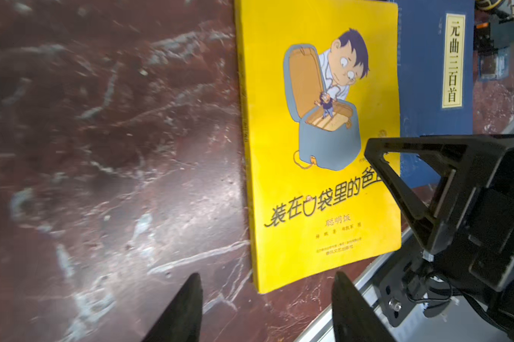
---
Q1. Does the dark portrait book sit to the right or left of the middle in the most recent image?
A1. right

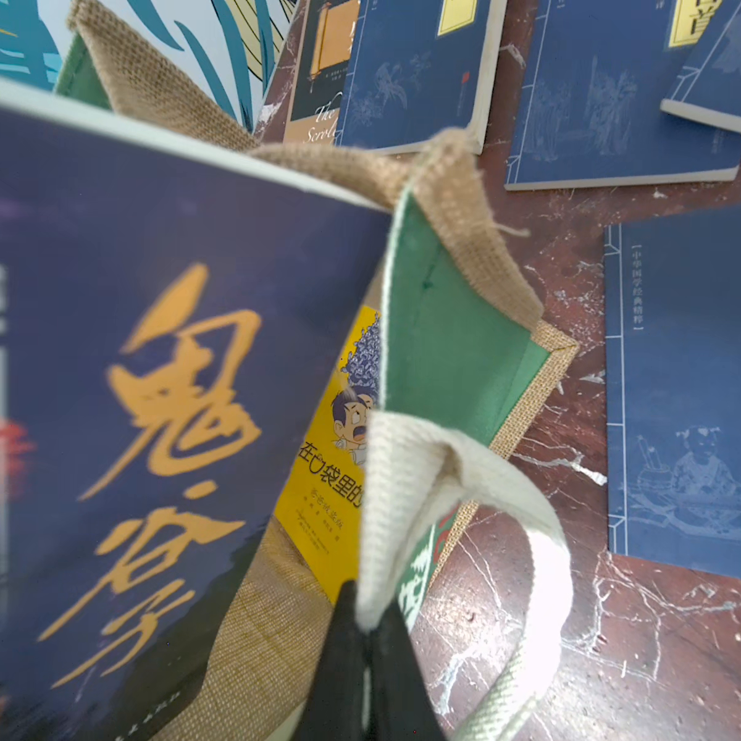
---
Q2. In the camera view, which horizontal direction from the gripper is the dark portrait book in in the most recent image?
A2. left

